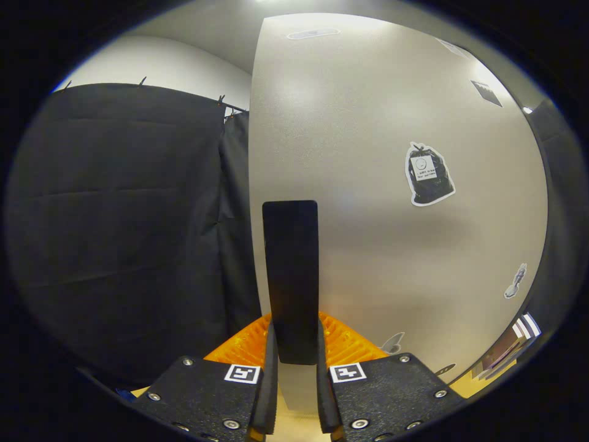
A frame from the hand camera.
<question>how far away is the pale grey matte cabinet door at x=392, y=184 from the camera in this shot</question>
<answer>approx. 13.1cm</answer>
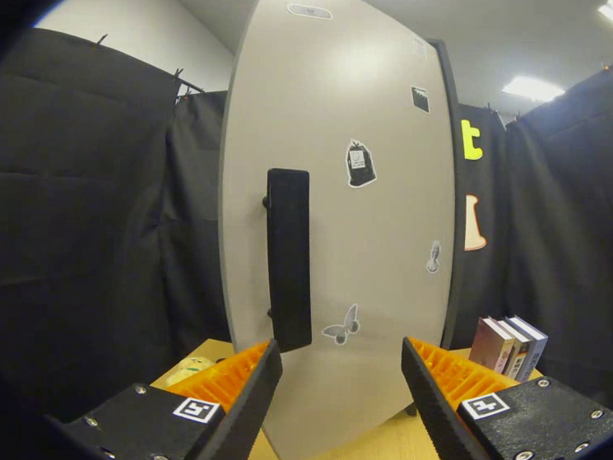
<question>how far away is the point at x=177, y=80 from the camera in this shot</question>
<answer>approx. 98.2cm</answer>
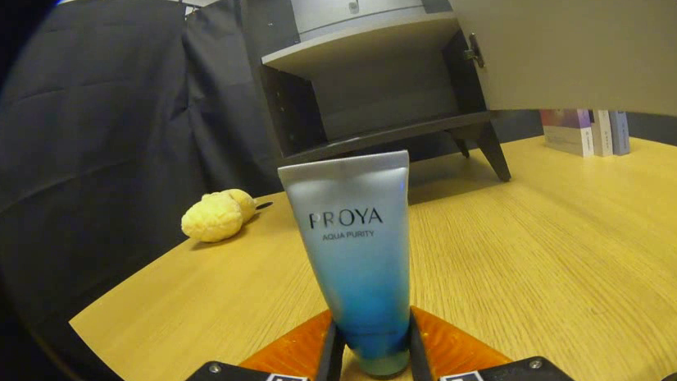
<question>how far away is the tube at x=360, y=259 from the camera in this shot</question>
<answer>approx. 9.5cm</answer>
